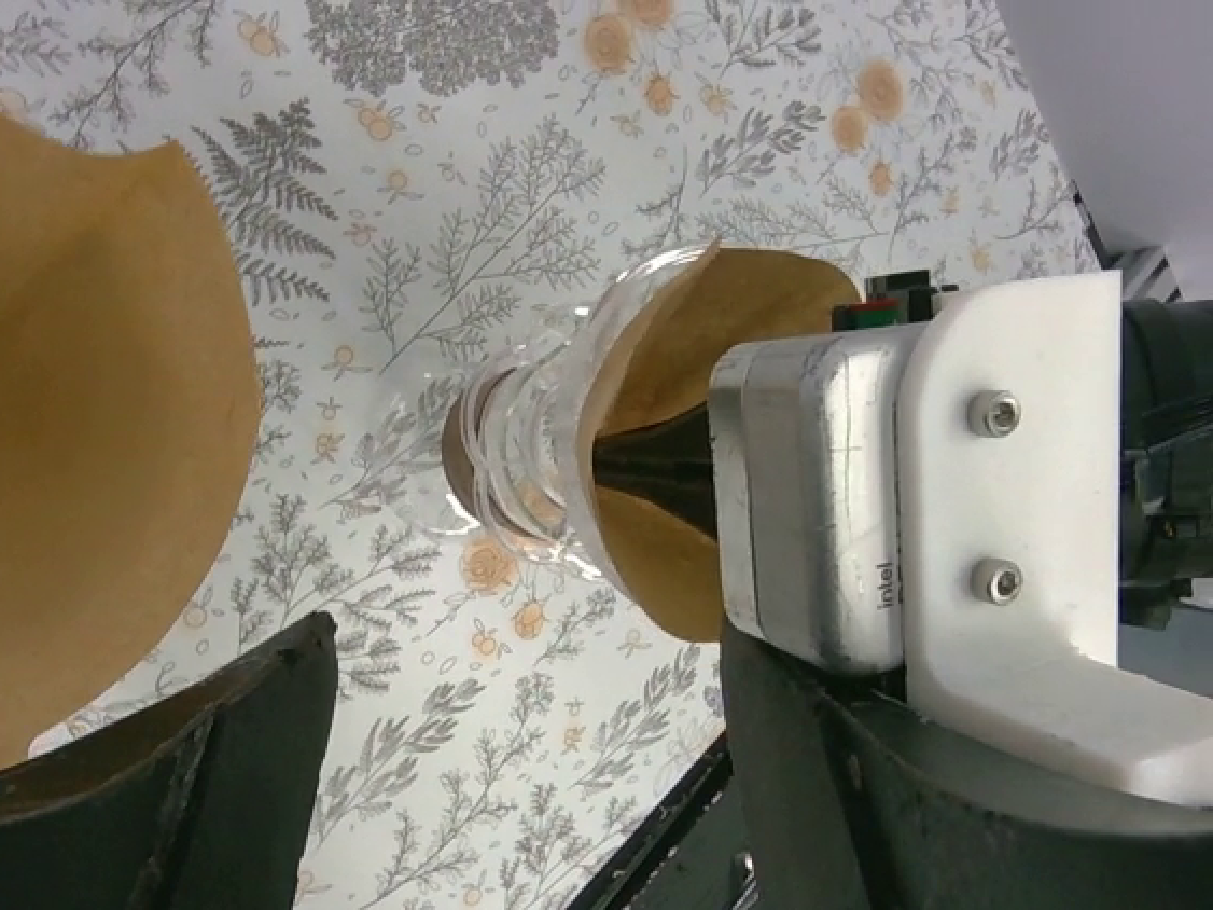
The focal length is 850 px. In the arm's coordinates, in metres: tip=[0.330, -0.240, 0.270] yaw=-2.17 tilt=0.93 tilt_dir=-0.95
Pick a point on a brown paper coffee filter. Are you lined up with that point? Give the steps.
Brown paper coffee filter: at (46, 393)
Spot straight below the gripper: (287, 557)
Offset right in the picture ≈ -0.079 m
Offset up in the picture ≈ 0.045 m
Picture right, in the arm's axes = (cos(yaw), sin(yaw)) = (cos(-2.17), sin(-2.17)) = (-0.564, -0.826)
Picture up, in the arm's axes = (-sin(yaw), cos(yaw)) = (0.826, -0.564)
Move = offset right × picture right + offset up × picture up = -0.079 × (-0.564, -0.826) + 0.045 × (0.826, -0.564) = (0.082, 0.040) m
New position = tip + move = (0.330, -0.240) + (0.082, 0.040) = (0.412, -0.200) m
Length of the move = √(0.082² + 0.040²) = 0.091 m
Lined up (within 0.02 m)? 0.091 ≥ 0.02, so no
